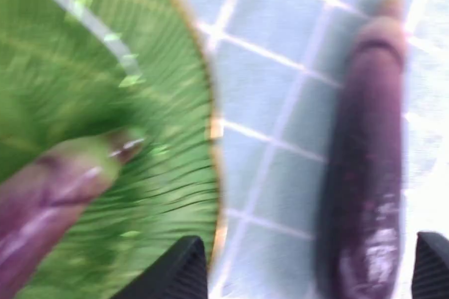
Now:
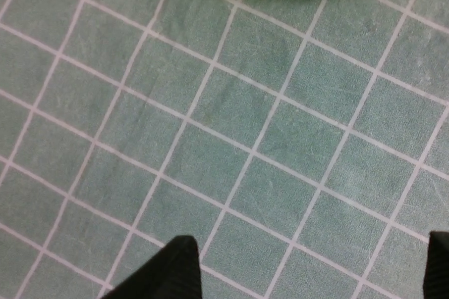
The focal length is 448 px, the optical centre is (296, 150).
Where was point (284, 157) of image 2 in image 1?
out of view
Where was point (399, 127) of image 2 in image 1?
out of view
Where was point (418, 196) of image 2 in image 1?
out of view
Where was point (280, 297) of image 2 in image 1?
out of view
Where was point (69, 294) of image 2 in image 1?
out of view
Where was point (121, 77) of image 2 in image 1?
out of view
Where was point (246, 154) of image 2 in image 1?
out of view
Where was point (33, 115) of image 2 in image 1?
out of view
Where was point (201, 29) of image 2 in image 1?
out of view
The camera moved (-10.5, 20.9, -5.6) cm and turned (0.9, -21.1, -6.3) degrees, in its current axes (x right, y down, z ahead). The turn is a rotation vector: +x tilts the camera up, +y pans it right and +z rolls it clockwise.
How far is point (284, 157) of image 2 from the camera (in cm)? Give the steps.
In image 1: out of view, so can't triangulate
Estimated depth ≈ 28.8 cm
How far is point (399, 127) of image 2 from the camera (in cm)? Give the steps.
In image 1: out of view, so can't triangulate
Estimated depth ≈ 28.3 cm
